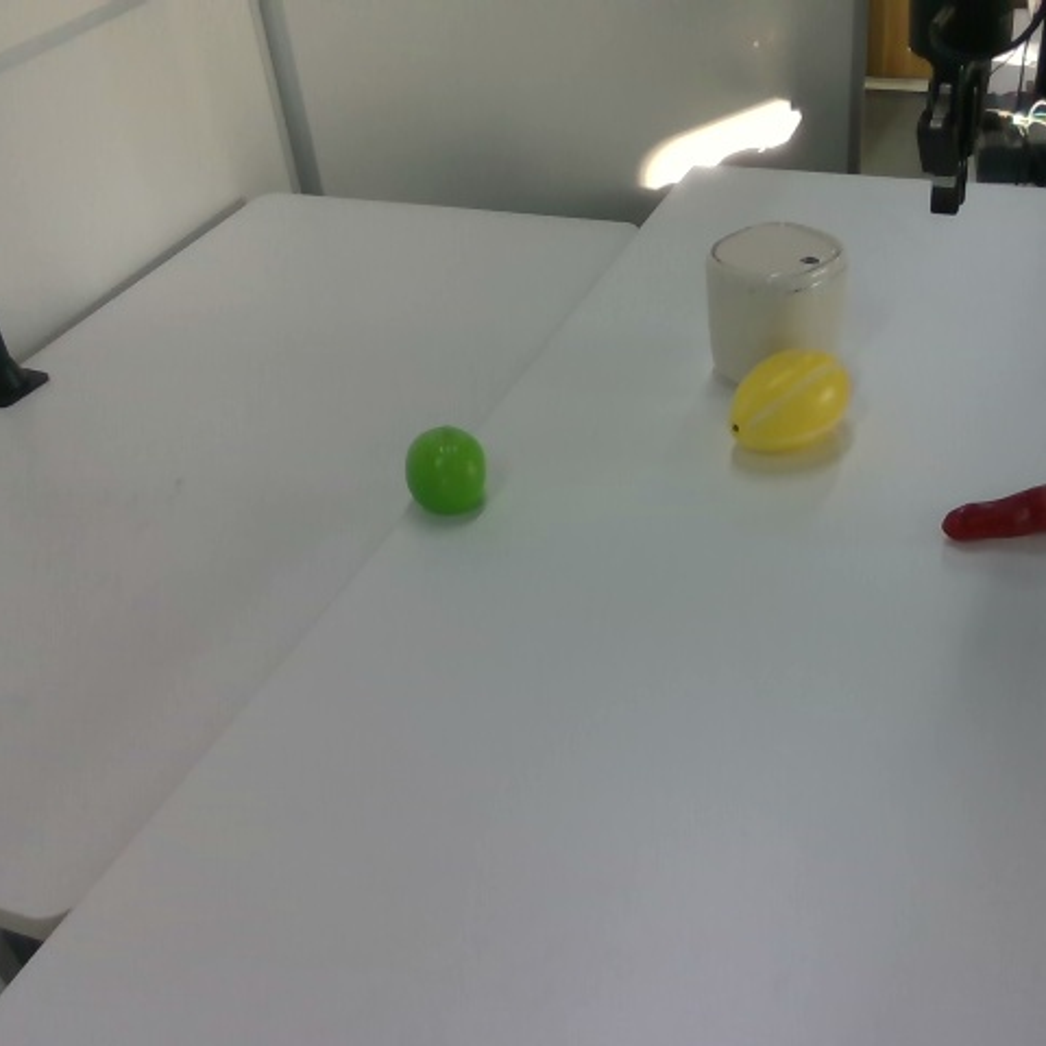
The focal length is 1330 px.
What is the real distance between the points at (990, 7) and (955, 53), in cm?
3.7
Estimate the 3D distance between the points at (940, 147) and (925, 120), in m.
0.03
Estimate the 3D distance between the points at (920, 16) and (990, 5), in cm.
4.9
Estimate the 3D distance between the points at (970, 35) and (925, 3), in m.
0.04
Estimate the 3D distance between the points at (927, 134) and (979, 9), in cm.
8.9
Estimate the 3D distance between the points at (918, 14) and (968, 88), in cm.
6.8
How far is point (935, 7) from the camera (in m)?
0.94
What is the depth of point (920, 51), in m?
0.96
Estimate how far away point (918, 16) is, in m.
0.95
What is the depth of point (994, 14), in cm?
93.4
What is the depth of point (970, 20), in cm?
93.4
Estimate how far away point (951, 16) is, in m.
0.94
